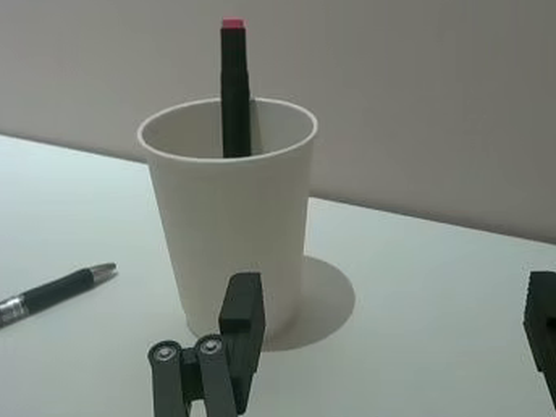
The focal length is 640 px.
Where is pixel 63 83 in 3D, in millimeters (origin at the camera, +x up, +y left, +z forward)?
(110, 185, 571)

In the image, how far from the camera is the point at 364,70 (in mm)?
431

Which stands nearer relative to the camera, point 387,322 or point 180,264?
point 180,264

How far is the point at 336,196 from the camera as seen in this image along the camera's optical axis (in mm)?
488

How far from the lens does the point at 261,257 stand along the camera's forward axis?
314mm

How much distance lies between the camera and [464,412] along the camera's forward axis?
294 mm

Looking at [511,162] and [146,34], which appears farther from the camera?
[146,34]

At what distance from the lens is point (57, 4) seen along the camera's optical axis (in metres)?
0.534

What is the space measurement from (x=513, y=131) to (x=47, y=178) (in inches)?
14.50

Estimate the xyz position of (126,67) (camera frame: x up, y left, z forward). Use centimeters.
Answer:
(11.6, 12.3, 53.0)

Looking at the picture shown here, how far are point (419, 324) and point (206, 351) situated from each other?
0.220 meters

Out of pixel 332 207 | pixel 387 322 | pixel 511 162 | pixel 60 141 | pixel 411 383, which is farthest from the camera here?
pixel 60 141

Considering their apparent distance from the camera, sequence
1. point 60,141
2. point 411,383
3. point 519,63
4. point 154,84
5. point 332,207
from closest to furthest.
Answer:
point 411,383
point 519,63
point 332,207
point 154,84
point 60,141

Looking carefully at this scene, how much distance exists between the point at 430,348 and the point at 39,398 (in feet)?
0.631

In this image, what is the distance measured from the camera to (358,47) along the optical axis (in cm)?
42.6

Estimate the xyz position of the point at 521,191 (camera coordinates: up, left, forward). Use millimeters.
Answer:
(11, -165, 416)

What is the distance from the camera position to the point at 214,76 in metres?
0.494

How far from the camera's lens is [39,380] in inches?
13.06

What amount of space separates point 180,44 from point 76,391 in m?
0.275

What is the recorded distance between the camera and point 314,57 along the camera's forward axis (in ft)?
1.461

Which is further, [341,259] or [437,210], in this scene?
[437,210]

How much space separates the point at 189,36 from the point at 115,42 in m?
0.074

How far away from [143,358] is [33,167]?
0.282m
